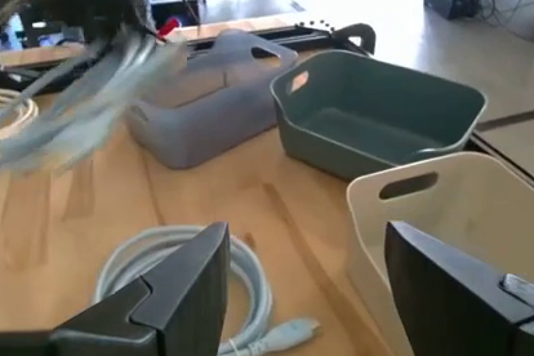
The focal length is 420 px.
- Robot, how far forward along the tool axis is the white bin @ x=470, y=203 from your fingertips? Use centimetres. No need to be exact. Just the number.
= 24
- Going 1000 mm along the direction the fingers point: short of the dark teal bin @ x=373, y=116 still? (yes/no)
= no
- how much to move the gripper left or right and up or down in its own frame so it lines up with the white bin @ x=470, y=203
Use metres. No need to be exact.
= 0.16 to the right, 0.10 down
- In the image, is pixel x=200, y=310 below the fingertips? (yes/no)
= yes
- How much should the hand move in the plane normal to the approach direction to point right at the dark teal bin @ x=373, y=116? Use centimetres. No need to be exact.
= 11 to the right, 6 down
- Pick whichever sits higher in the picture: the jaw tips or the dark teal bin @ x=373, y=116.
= the dark teal bin @ x=373, y=116
